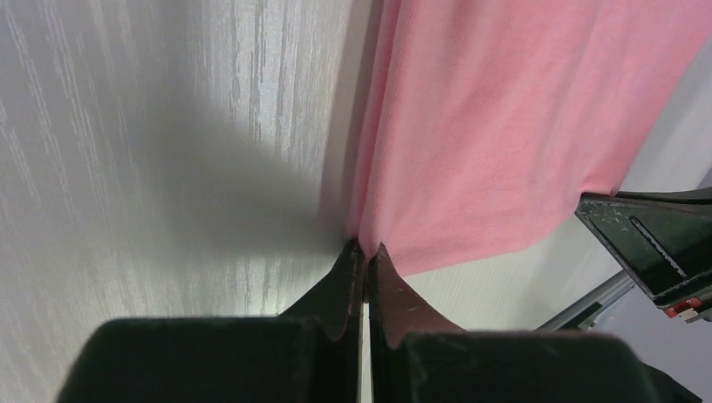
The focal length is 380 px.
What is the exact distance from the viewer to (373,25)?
10.2 centimetres

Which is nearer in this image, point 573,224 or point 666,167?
point 573,224

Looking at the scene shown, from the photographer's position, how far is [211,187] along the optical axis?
0.102m

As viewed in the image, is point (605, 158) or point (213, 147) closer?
point (213, 147)

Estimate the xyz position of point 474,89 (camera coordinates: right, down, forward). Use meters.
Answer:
(0.042, -0.040, 0.134)

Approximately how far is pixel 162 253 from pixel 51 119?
4.2 centimetres

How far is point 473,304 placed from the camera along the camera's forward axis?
260 mm

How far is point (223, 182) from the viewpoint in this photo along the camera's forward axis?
0.338 ft

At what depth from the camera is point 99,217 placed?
0.293 feet

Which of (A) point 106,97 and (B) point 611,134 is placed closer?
(A) point 106,97

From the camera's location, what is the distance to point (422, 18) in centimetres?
10.5

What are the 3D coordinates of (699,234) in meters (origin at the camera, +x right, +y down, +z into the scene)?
(0.216, 0.021, 0.229)

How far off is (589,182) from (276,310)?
0.722 ft

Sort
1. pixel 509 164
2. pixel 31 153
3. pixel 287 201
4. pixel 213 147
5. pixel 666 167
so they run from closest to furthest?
1. pixel 31 153
2. pixel 213 147
3. pixel 287 201
4. pixel 509 164
5. pixel 666 167

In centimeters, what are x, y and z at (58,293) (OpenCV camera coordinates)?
(-7.3, 2.3, 9.3)

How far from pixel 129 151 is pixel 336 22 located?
0.193 ft

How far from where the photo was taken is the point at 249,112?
0.318 ft

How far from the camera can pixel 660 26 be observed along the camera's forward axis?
7.61 inches

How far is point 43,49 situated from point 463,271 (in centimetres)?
20.4

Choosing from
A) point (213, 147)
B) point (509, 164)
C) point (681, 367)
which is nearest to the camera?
point (213, 147)

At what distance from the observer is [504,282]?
0.891 ft
